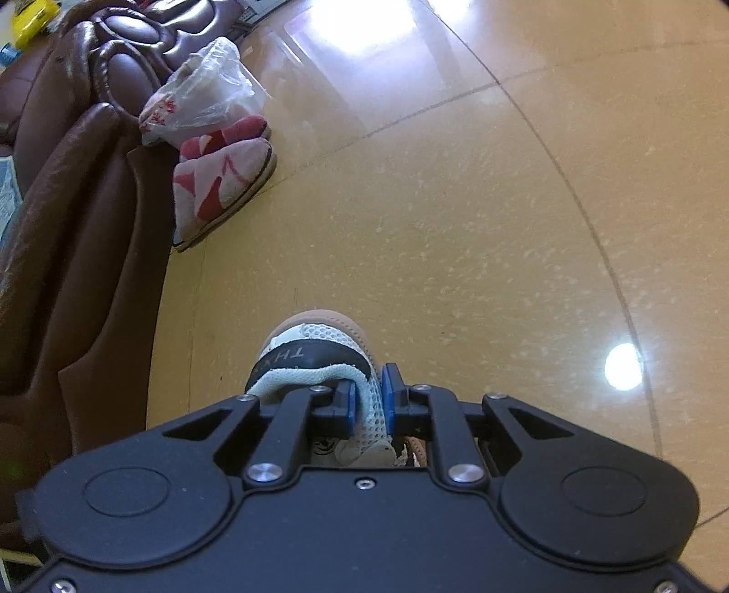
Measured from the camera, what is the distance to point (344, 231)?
1.118 feet

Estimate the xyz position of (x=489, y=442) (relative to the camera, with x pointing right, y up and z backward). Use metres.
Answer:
(0.033, -0.037, -0.083)

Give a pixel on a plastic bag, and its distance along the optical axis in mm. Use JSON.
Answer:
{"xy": [200, 95], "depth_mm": 443}

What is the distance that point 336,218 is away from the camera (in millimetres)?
352

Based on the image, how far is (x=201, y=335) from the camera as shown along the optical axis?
15.28 inches

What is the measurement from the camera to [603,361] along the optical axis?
19.3cm

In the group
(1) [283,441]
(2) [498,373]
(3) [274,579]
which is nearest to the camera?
(3) [274,579]

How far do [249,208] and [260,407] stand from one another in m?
0.40

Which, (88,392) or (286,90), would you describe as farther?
(286,90)

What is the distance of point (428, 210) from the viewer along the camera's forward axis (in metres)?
0.30

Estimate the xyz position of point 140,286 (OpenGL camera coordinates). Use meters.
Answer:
(-0.380, 0.027, -0.481)

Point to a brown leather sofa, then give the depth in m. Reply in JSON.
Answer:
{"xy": [77, 237], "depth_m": 0.373}

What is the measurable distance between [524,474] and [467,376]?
0.19 metres

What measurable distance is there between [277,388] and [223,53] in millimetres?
615

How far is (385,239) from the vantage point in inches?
12.33

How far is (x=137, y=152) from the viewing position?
487 mm

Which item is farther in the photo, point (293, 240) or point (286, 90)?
point (286, 90)

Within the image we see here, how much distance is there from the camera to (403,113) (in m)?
0.37

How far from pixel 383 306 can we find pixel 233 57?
53.8cm
